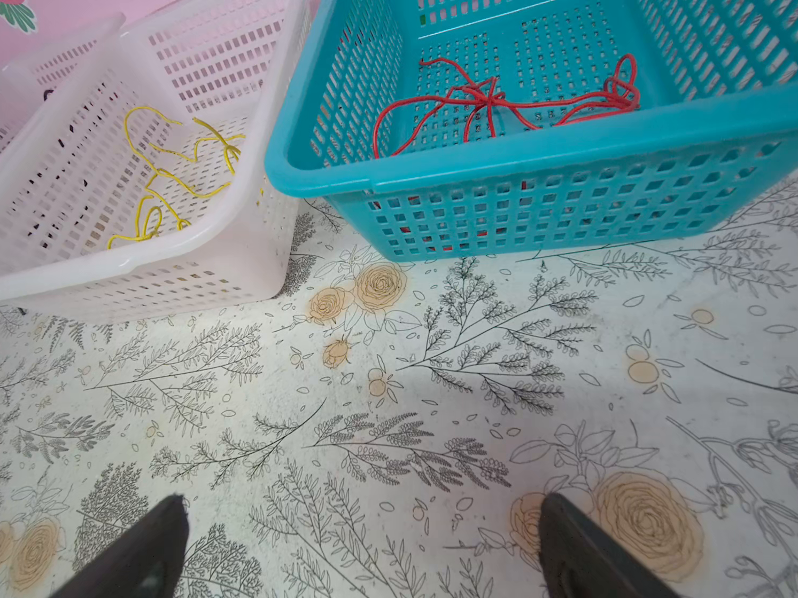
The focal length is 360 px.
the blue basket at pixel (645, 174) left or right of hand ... right
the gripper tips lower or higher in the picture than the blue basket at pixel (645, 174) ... lower
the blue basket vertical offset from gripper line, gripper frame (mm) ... up 68
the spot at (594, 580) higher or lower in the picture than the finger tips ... lower
